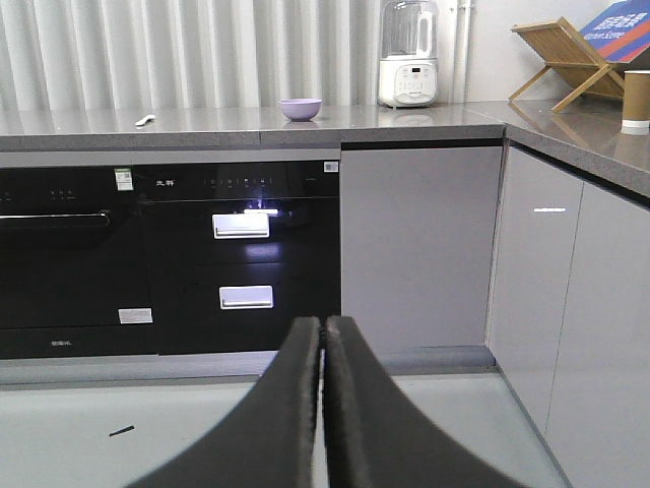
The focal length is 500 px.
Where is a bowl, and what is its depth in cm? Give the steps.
Position in the image: (299, 109)
Opposite edges: (281, 109), (319, 109)
Apparent size = 319 - 281 = 38 px
True size ≈ 11.3 cm
Depth = focal length × true size / apparent size = 500 × 11.3 / 38 = 148.7 cm
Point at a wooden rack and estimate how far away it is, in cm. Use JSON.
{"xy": [563, 48], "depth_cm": 161.4}
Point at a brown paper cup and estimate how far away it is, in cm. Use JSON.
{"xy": [633, 88], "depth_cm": 117.3}
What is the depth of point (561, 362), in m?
1.155
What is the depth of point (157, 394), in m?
1.608
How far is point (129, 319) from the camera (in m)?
1.571
